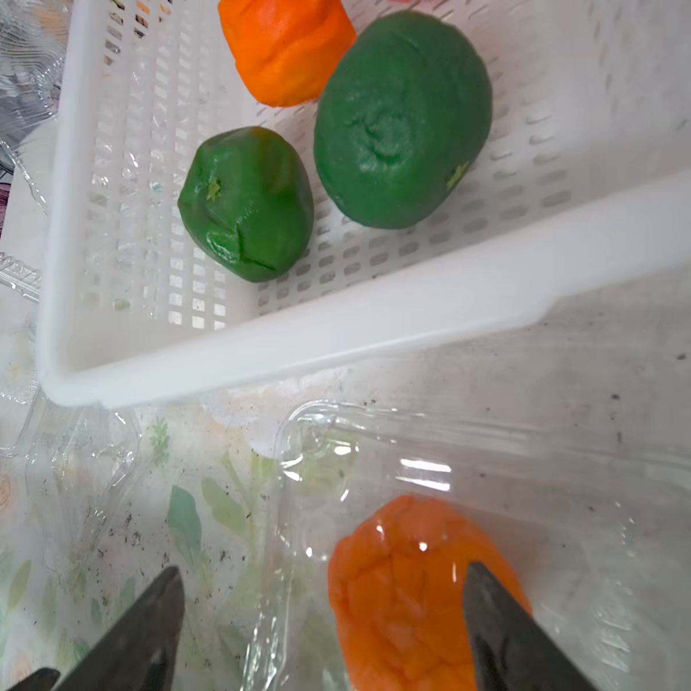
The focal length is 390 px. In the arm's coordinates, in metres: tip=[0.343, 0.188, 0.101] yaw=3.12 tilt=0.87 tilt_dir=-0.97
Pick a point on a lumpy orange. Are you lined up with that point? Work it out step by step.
Lumpy orange: pixel (401, 562)
Where the gripper would land if lowered straight down: (410, 538)
Offset right in the image: about -0.003 m
Offset up in the image: about -0.008 m
Image right, in the arm's axes = (cos(yaw), sin(yaw)) = (cos(3.12), sin(3.12)) = (-1.000, 0.022)
Image up, in the arm's axes = (-sin(yaw), cos(yaw)) = (-0.022, -1.000)
Move = offset right * image right + offset up * image up = -0.003 * (-1.000, 0.022) + (-0.008) * (-0.022, -1.000) = (0.003, 0.008) m
Target = tip + move = (0.343, 0.188) + (0.003, 0.008) = (0.346, 0.196) m
Distance to move = sqrt(0.003^2 + 0.008^2) = 0.009 m
Lined up (within 0.02 m)? 0.009 < 0.02, so yes
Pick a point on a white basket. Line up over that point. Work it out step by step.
White basket: pixel (616, 111)
Where the gripper would land if lowered straight down: (410, 538)
Offset right in the image: about 0.080 m
Offset up in the image: about 0.152 m
Image right, in the arm's axes = (cos(yaw), sin(yaw)) = (cos(3.12), sin(3.12)) = (-1.000, 0.022)
Image up, in the arm's axes = (-sin(yaw), cos(yaw)) = (-0.022, -1.000)
Move = offset right * image right + offset up * image up = 0.080 * (-1.000, 0.022) + 0.152 * (-0.022, -1.000) = (-0.083, -0.150) m
Target = tip + move = (0.343, 0.188) + (-0.083, -0.150) = (0.260, 0.038) m
Distance to move = sqrt((-0.083)^2 + (-0.150)^2) = 0.171 m
Lined up before moving (within 0.02 m)? 0.171 >= 0.02, so no
